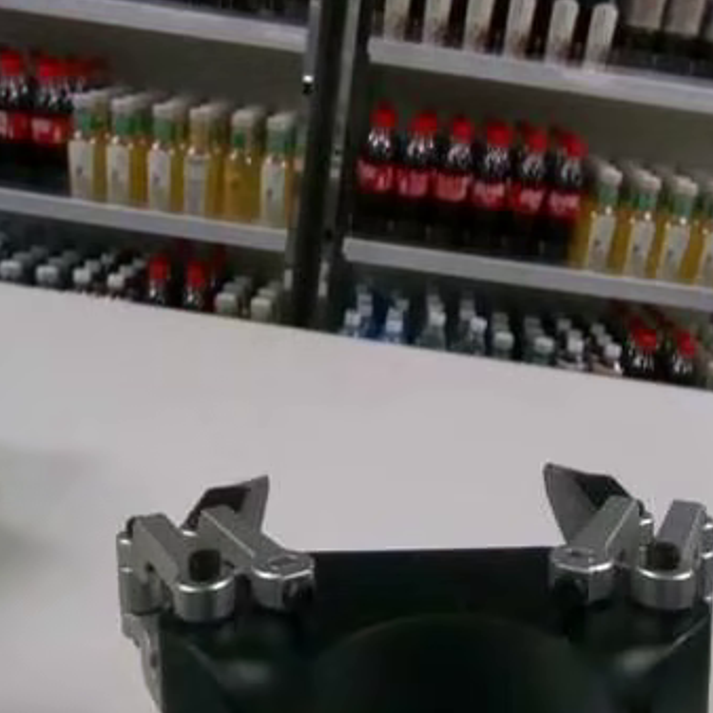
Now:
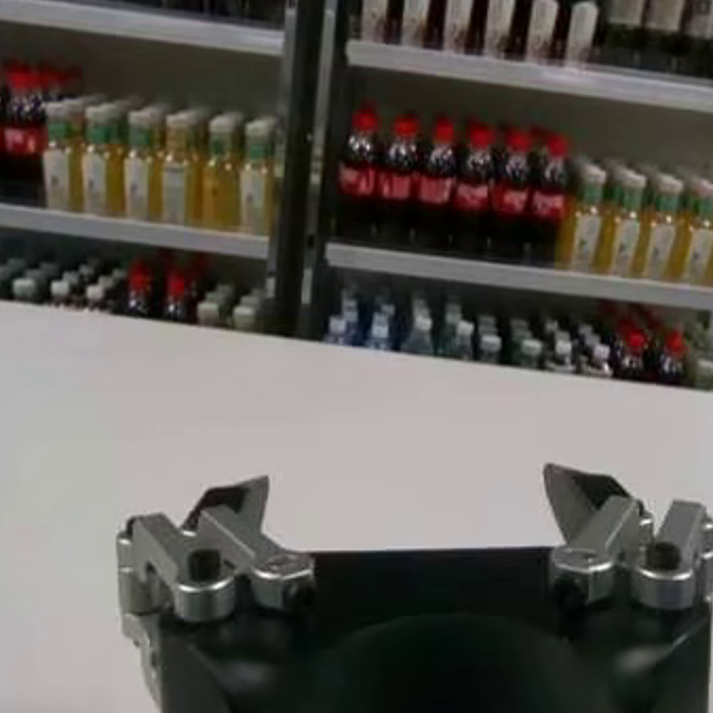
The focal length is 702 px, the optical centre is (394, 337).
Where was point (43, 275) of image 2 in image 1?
[65, 262]
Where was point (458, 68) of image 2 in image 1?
[478, 68]
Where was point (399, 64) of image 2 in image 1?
[419, 62]
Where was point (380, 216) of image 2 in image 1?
[397, 212]
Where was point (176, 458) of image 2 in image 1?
[205, 443]
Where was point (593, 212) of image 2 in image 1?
[608, 212]
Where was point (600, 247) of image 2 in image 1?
[614, 248]
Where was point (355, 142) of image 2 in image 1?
[374, 138]
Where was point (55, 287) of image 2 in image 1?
[77, 275]
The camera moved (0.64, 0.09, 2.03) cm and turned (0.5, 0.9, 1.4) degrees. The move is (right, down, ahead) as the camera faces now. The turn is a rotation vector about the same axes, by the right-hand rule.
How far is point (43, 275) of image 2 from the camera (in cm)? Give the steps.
Match in image 1: (65, 262)
Lens distortion: small
Without the rotation = (65, 262) rotated by (-0.5, -0.9, -1.4) degrees = (50, 276)
Shift in x = 50 − 43 = 7 px, too small to triangulate
Depth by eye ≈ 140.5 cm
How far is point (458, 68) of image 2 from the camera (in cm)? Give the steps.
Match in image 1: (478, 68)
Lens distortion: small
Without the rotation = (478, 68) rotated by (-0.5, -0.9, -1.4) degrees = (460, 74)
Shift in y = 74 − 68 = 6 px, too small to triangulate
Depth by eye ≈ 121.0 cm
